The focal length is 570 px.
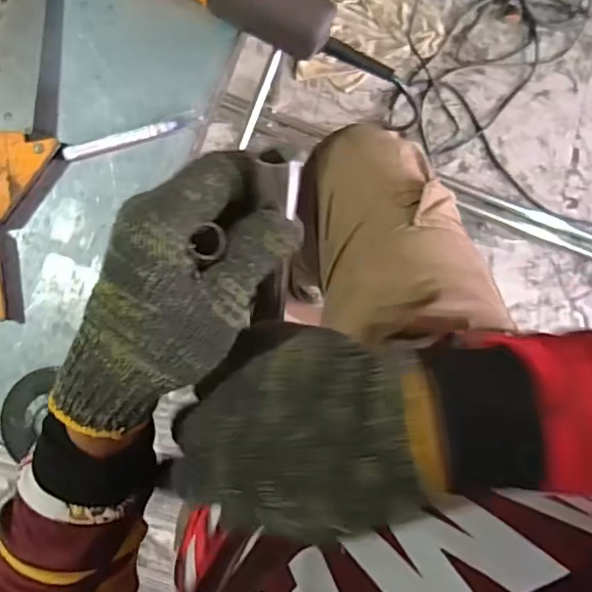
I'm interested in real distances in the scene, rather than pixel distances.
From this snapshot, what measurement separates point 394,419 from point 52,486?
170 mm

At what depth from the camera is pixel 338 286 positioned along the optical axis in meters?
0.615

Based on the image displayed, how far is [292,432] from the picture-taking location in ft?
0.884

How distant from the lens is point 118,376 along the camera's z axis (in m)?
0.267

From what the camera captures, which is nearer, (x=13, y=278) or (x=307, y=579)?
(x=307, y=579)

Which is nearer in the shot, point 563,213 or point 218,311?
point 218,311

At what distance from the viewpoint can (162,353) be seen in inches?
10.34

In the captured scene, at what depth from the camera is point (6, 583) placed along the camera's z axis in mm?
301

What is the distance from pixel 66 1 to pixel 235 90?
761 millimetres

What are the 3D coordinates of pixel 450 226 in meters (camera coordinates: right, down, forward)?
(0.149, -0.071, 0.586)

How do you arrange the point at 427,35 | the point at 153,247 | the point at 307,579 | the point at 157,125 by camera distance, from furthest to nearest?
the point at 427,35, the point at 157,125, the point at 307,579, the point at 153,247

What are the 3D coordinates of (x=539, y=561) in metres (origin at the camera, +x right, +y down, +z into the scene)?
(0.100, 0.110, 0.274)

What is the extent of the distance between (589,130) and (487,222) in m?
0.312

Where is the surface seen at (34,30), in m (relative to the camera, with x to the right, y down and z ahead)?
(-0.234, -0.237, 0.465)

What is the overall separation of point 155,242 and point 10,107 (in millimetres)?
322

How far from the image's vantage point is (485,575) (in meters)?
0.273

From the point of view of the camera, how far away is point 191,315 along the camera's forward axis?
0.853 feet

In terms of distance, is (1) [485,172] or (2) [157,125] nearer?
(2) [157,125]

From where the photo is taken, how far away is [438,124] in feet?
4.392

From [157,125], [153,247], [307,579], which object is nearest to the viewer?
[153,247]

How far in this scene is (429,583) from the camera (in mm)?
280

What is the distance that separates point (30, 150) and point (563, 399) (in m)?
0.437

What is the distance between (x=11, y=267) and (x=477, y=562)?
418 mm
